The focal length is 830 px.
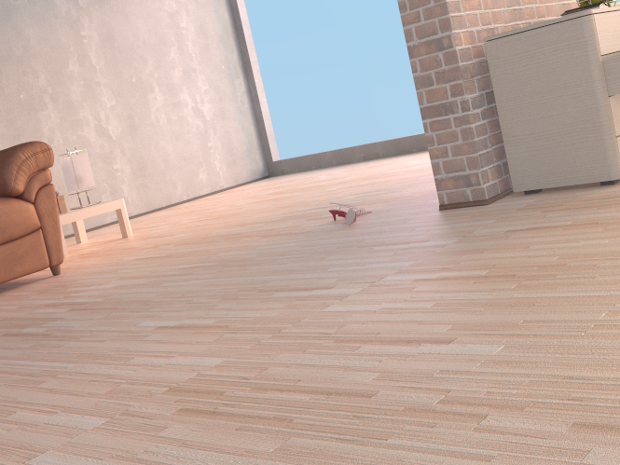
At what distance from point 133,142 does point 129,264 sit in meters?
2.94

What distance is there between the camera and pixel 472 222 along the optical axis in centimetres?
286

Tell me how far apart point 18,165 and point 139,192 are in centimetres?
275

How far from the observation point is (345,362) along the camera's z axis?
1.60 m

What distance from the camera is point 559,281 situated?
186 cm

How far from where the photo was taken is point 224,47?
7364 millimetres

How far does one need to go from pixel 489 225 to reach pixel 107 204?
2814 millimetres

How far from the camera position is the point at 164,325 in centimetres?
227

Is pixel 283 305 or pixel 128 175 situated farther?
pixel 128 175

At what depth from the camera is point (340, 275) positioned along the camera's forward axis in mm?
2444

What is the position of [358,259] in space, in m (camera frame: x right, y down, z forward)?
(0.15, 0.08, 2.63)

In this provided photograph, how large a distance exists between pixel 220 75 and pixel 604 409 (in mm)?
6469

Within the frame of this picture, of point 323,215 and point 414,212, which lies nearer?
point 414,212

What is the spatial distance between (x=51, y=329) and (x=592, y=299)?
5.41ft

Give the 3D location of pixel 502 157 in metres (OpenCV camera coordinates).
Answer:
(0.75, -0.29, 3.30)

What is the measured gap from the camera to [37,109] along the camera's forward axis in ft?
19.1

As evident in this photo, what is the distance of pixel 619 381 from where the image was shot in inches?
49.0

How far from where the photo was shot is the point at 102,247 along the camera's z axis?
15.6ft

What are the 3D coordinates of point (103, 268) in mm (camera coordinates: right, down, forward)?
(-952, 169, 3769)

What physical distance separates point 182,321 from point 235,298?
0.71 feet

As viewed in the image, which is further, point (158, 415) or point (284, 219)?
point (284, 219)

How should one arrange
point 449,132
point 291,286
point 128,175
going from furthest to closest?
1. point 128,175
2. point 449,132
3. point 291,286

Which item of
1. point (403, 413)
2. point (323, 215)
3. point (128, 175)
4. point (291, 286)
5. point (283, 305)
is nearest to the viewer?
point (403, 413)
